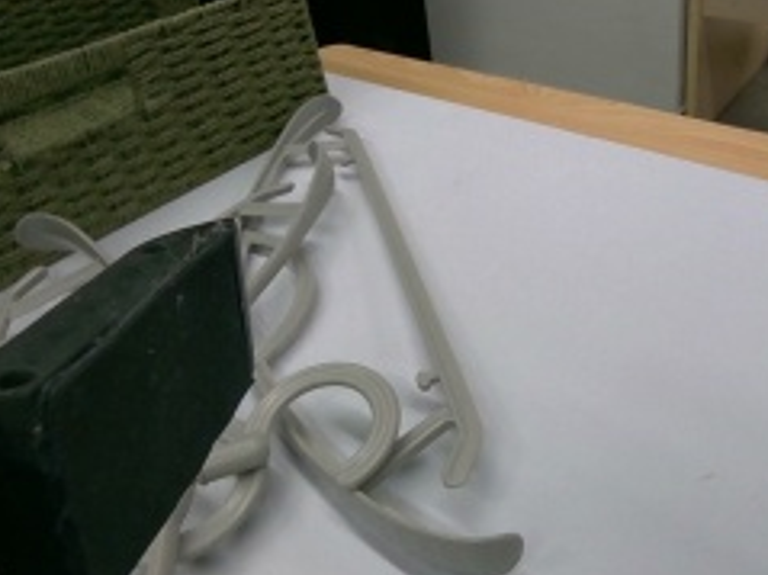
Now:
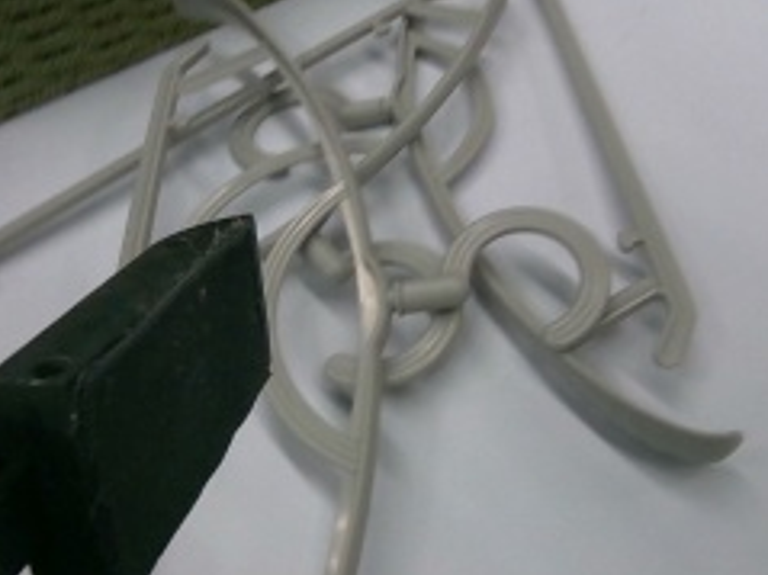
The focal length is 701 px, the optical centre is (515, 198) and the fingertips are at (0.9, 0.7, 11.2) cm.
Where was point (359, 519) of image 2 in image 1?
out of view
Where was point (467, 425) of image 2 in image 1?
out of view
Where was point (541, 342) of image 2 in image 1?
[337, 484]
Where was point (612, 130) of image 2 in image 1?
[418, 285]
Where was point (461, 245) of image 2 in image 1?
[262, 407]
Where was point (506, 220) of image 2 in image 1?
[305, 378]
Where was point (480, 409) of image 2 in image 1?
[287, 566]
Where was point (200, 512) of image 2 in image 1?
out of view
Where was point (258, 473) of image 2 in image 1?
out of view
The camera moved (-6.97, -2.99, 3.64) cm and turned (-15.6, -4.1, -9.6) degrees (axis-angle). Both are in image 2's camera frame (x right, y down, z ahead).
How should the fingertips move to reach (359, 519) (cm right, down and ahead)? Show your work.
Same point in image 1: out of view, so can't triangulate
Depth ≈ 22.8 cm
Right of the camera = (x − centre x) × depth / focal length = (359 − 515) × 22.8 / 701 = -5.1 cm
Down from the camera = (y − centre y) × depth / focal length = (519 − 198) × 22.8 / 701 = 10.4 cm
Offset = (right, down, depth) − fingertips = (-5.1, 10.4, 22.8) − (0.9, 0.7, 11.2) = (-6.0, 9.7, 11.6) cm
Between the fingers? no
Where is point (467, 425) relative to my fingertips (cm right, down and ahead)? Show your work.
Same point in image 1: out of view, so can't triangulate
Depth ≈ 25.3 cm
Right of the camera = (x − centre x) × depth / focal length = (467 − 515) × 25.3 / 701 = -1.7 cm
Down from the camera = (y − centre y) × depth / focal length = (425 − 198) × 25.3 / 701 = 8.2 cm
Offset = (right, down, depth) − fingertips = (-1.7, 8.2, 25.3) − (0.9, 0.7, 11.2) = (-2.6, 7.5, 14.1) cm
Between the fingers? no
